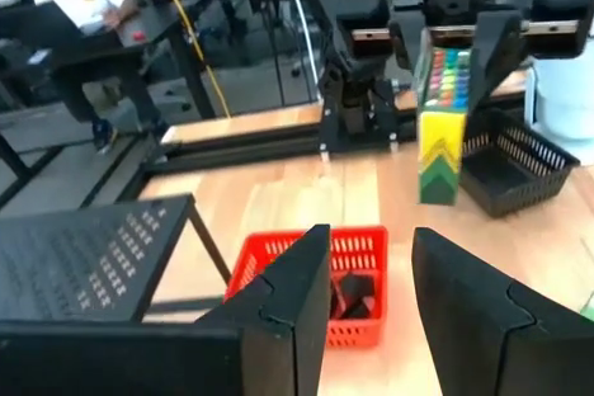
Please find the distance between the red basket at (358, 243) and the gripper's fingertips. My estimate: 31.8 cm.
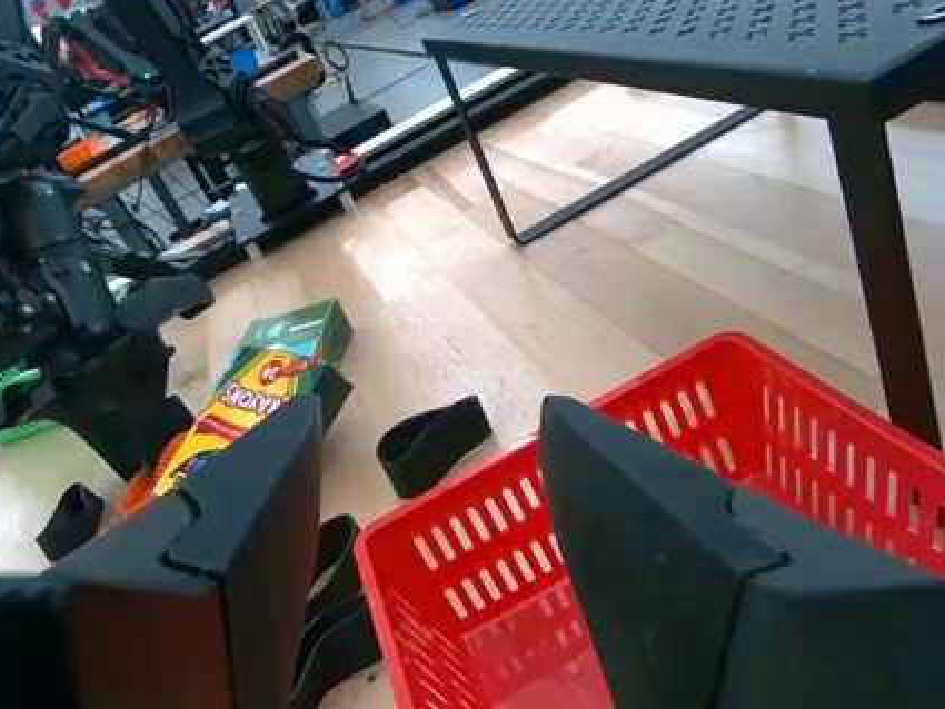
Please find the distance between the red basket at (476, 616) and the gripper's fingertips. My estimate: 17.9 cm.
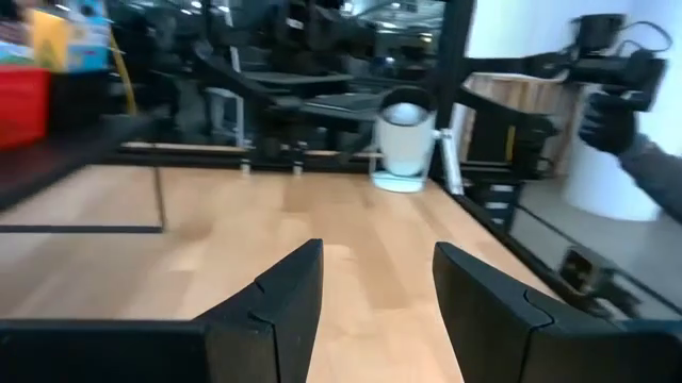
Please find the distance between the red basket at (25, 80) and the gripper's fingertips. My estimate: 29.7 cm.
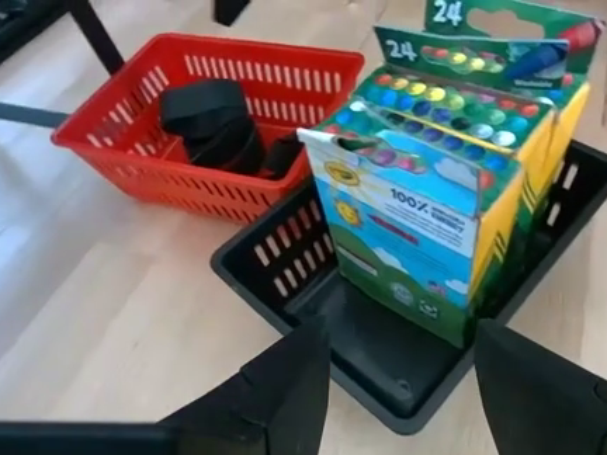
Please find the distance between the black tray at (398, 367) and the gripper's fingertips. My estimate: 11.2 cm.
